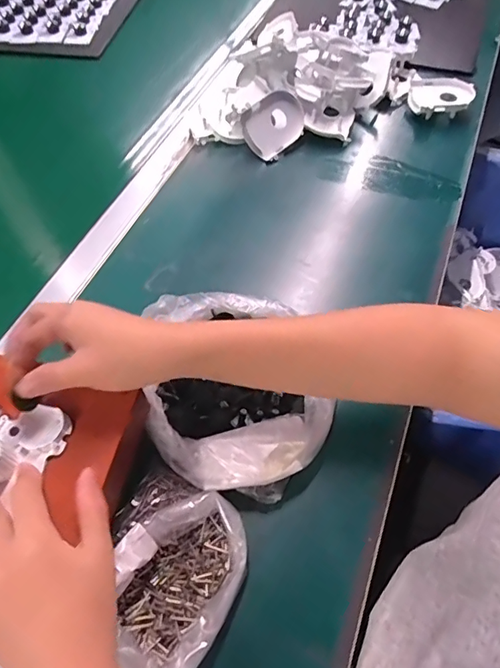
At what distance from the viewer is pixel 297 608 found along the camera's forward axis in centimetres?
33.5

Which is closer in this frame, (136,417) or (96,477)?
(96,477)

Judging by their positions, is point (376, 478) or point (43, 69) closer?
point (376, 478)

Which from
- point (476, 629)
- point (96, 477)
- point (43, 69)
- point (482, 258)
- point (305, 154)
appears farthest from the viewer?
point (482, 258)

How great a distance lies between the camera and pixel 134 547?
0.33 m

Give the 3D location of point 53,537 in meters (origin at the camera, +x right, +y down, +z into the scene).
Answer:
(-0.114, 0.118, 0.273)

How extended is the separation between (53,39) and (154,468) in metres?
0.73

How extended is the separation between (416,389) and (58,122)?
79.6 cm

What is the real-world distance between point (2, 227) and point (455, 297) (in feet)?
2.98

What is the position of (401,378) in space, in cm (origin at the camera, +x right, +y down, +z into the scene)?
(11.2, 3.3, 34.7)

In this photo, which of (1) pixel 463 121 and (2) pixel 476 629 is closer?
(2) pixel 476 629

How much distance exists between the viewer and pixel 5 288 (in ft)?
3.55

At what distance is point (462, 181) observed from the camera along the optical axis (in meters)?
0.57

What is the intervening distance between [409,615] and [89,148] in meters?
0.87

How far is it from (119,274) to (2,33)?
1.881 feet

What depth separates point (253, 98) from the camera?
2.036 ft

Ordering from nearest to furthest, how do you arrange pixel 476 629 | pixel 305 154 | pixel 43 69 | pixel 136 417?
pixel 476 629 → pixel 136 417 → pixel 305 154 → pixel 43 69

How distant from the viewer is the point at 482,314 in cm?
33.2

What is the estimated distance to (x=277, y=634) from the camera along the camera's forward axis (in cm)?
32.5

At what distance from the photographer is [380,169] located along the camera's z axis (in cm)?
58.8

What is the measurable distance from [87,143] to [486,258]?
771 millimetres

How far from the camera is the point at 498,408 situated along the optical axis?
319 millimetres

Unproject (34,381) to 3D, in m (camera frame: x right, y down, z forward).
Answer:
(-0.143, 0.032, 0.312)
